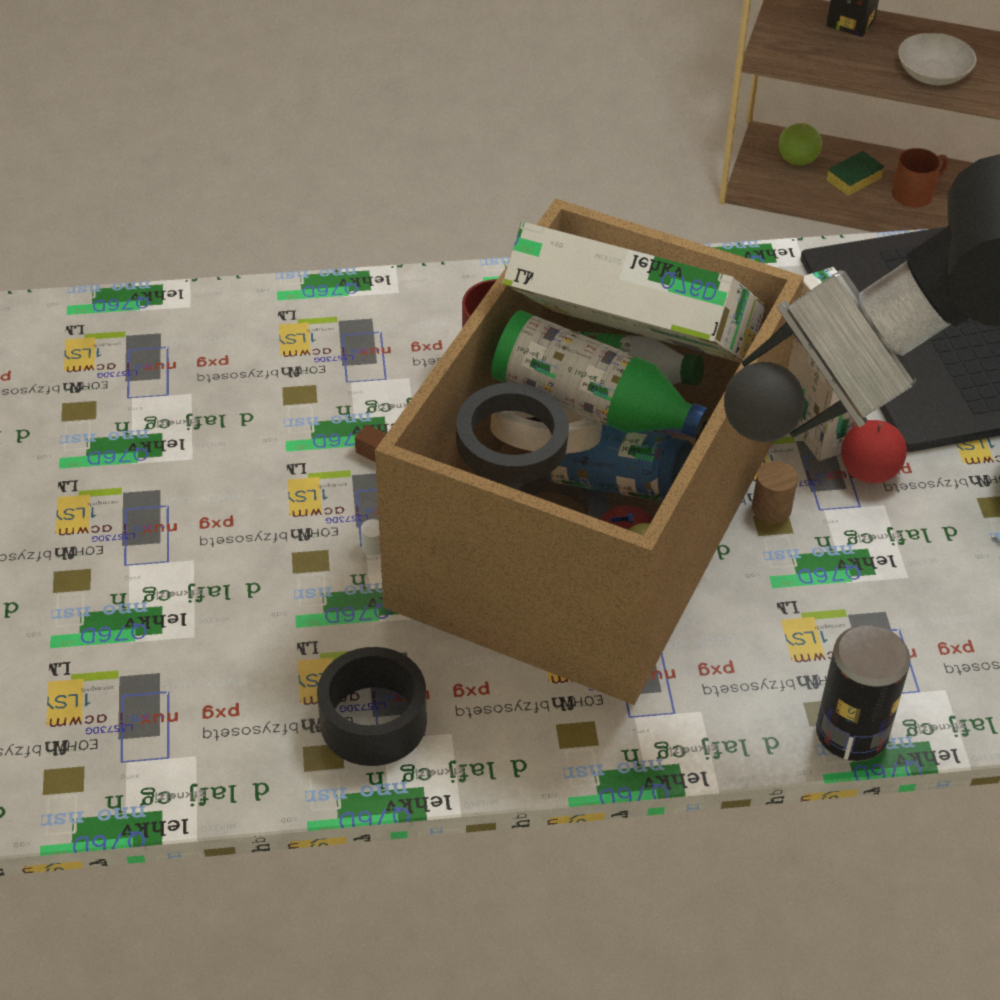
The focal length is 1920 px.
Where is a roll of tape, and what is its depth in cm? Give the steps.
Position in the image: (518, 402)
Edge pixels: (456, 433), (567, 433)
Size in pixels = 567 - 456 = 111 px
True size ~ 10.1 cm
Depth = focal length * true size / size in pixels = 1920 * 10.1 / 111 = 174.7 cm
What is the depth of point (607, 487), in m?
1.85
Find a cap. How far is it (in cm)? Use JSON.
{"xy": [370, 537], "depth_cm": 186.0}
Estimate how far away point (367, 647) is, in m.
1.75
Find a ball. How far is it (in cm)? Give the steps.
Position in the image: (764, 401)
Edge pixels: (724, 402), (804, 402)
Size in pixels = 804 - 724 = 80 px
True size ~ 6.5 cm
Depth = focal length * true size / size in pixels = 1920 * 6.5 / 80 = 156.0 cm
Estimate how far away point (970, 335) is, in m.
2.08
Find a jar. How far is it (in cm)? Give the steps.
Position in the image: (626, 464)
Edge pixels: (614, 492), (624, 432)
Size in pixels = sqrt((624 - 614)**2 + (492 - 432)**2) = 61 px
True size ~ 5.9 cm
Depth = focal length * true size / size in pixels = 1920 * 5.9 / 61 = 185.7 cm
